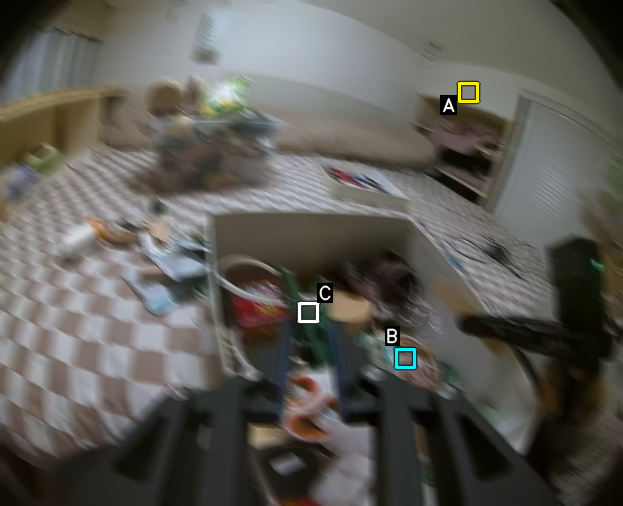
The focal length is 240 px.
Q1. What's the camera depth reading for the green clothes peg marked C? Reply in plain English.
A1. It's 11.8 centimeters away.

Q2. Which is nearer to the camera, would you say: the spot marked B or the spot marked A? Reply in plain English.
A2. The spot marked B is the nearer one.

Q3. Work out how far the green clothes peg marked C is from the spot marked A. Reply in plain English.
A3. Around 178.6 centimeters.

